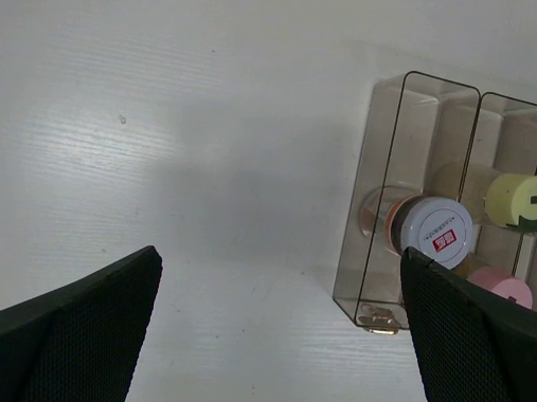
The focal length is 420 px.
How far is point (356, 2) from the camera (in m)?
0.393
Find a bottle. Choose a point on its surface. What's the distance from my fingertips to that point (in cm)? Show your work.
Where the fingertips would meet: pixel (277, 252), depth ~ 14.9 cm
Bottle: pixel (434, 225), depth ~ 33.3 cm
Ahead = object depth - fingertip depth = 33.3 - 14.9 = 18.4 cm
Right of the fingertips ~ 11.8 cm
Down from the fingertips ~ -0.1 cm
Straight-line distance = sqrt(ahead**2 + right**2 + down**2) = sqrt(18.4**2 + 11.8**2 + (-0.1)**2) = 21.9 cm
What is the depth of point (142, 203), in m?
0.369
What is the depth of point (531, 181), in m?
0.337
